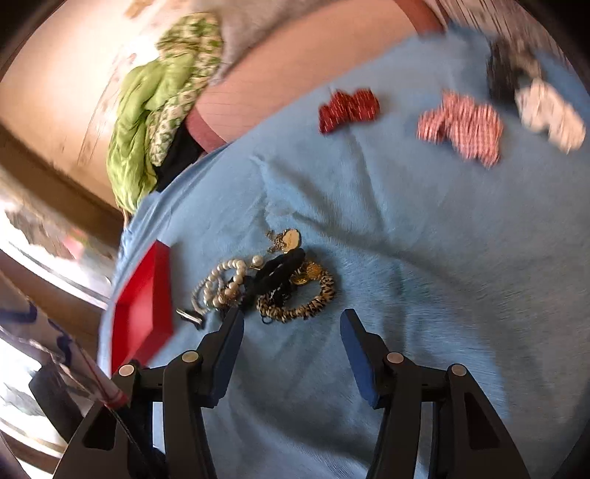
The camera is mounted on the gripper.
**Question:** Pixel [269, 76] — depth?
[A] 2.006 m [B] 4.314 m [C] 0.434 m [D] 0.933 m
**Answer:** C

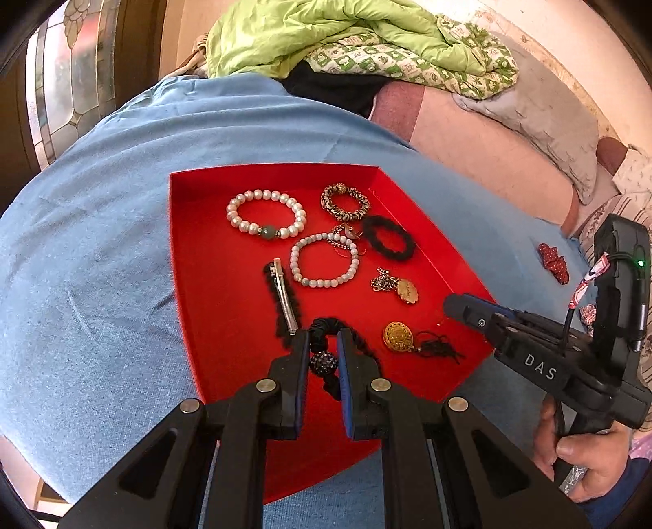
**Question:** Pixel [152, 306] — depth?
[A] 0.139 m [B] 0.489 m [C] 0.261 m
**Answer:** A

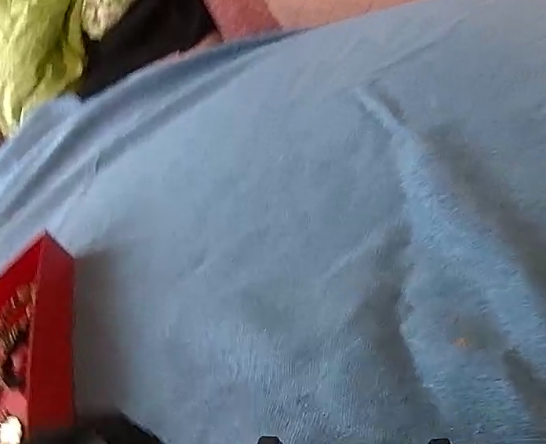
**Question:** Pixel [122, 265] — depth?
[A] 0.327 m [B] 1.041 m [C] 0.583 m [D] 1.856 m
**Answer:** A

